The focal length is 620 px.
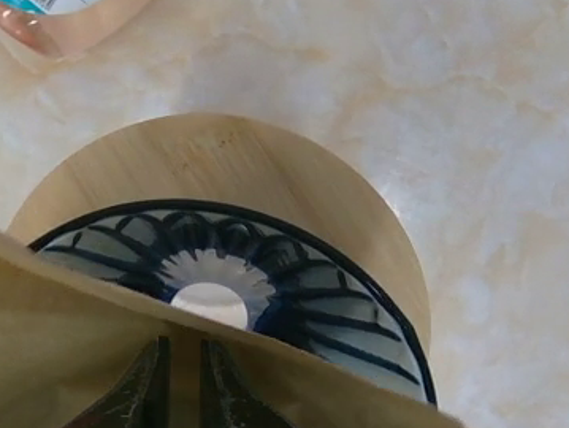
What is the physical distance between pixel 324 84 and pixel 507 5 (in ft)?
0.279

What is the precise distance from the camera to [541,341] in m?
0.326

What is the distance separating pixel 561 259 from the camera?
12.51 inches

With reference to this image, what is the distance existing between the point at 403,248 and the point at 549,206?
178 mm

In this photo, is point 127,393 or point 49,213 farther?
point 49,213

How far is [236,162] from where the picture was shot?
15.6 centimetres

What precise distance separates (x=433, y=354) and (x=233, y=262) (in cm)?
22.5

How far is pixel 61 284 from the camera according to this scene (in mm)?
99

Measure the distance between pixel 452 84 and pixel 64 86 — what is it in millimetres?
179

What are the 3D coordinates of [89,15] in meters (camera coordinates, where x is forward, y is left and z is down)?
(0.244, 0.077, -0.079)

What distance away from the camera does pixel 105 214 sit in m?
0.105

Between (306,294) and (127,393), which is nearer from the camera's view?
(127,393)

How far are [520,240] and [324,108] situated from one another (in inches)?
4.50

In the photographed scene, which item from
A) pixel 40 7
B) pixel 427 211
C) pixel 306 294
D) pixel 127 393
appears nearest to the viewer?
pixel 127 393

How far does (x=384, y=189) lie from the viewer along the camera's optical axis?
30.6 centimetres

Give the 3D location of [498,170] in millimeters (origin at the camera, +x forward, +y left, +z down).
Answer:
(308, -99, -20)

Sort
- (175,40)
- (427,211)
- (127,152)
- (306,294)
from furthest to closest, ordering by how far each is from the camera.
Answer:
1. (427,211)
2. (175,40)
3. (127,152)
4. (306,294)

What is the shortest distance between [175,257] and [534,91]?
231 millimetres

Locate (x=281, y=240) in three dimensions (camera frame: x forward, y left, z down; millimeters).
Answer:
(112, 1, 5)

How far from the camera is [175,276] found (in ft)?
0.426

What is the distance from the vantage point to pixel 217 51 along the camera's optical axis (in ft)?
0.949

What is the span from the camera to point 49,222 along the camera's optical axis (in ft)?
0.510

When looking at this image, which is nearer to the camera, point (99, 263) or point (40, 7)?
point (99, 263)
